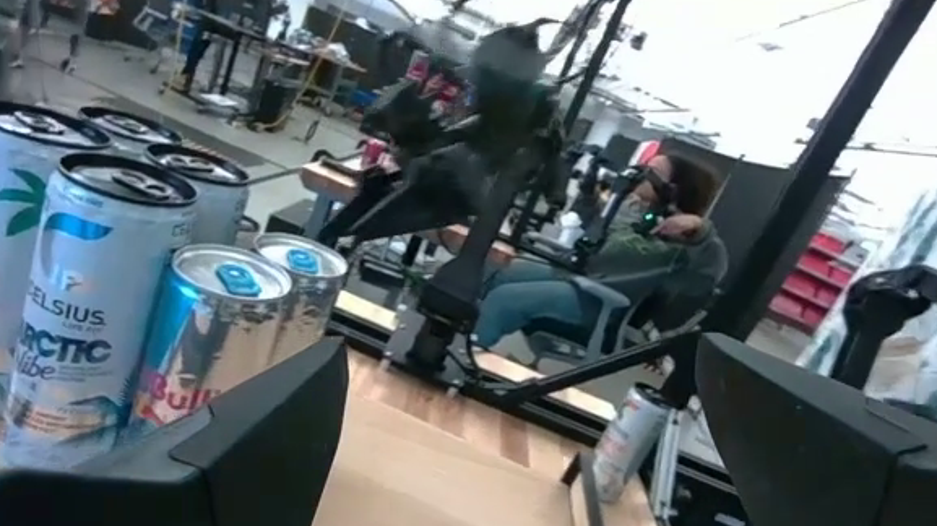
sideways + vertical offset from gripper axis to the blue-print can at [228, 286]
11.7cm to the left, 2.9cm down
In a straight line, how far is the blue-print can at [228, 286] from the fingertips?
16.9cm
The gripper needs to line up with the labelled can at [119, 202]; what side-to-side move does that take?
15.5cm to the left
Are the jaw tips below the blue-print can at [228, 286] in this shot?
yes
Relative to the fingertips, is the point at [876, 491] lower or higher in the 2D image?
lower
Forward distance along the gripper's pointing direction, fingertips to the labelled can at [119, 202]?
11.5cm
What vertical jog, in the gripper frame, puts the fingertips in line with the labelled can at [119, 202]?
0.9cm up
